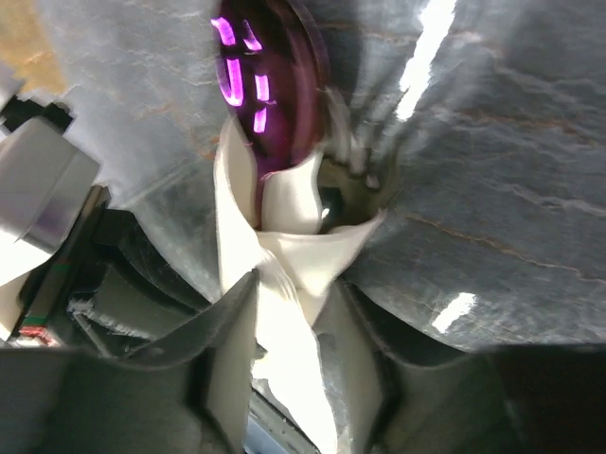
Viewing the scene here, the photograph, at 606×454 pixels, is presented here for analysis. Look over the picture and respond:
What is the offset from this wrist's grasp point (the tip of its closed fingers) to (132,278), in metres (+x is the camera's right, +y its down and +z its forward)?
(-0.075, 0.002, 0.019)

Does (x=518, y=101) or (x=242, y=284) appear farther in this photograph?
(x=242, y=284)

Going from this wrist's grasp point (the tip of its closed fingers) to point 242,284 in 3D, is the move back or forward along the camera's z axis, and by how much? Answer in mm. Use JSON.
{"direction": "back", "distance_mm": 23}

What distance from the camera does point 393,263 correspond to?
123 millimetres

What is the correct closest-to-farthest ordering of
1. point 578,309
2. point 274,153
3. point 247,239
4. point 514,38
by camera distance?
point 514,38
point 578,309
point 274,153
point 247,239

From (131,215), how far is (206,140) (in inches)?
2.11

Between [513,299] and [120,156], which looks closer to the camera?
[513,299]

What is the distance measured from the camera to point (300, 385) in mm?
181

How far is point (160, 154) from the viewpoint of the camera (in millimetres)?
188

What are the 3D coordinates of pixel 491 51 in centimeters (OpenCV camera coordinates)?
(3.6, -3.3, 6.8)

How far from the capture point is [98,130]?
0.739 ft

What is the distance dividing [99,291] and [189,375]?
0.338 ft

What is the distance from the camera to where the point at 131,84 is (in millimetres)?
163

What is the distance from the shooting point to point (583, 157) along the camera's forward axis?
0.069 metres

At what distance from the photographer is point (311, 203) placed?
121 millimetres

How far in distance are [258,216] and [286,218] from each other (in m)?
0.012

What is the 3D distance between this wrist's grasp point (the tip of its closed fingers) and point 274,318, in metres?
0.025

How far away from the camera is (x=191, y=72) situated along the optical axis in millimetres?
130

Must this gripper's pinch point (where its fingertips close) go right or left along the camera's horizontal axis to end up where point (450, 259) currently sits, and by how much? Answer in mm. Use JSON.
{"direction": "right", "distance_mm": 45}

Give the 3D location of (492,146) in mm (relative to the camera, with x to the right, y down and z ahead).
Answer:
(41, -18, 79)

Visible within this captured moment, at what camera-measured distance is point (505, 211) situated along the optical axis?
0.086m

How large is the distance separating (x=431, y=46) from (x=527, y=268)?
0.191ft

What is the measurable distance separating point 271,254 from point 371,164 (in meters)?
0.051

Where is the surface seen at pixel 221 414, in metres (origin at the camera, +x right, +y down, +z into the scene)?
(-0.018, 0.042, 0.082)

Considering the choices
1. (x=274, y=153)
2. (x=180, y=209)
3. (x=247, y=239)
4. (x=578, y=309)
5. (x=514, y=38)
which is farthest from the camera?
(x=180, y=209)

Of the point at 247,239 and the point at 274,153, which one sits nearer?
the point at 274,153

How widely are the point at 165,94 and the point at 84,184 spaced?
57 millimetres
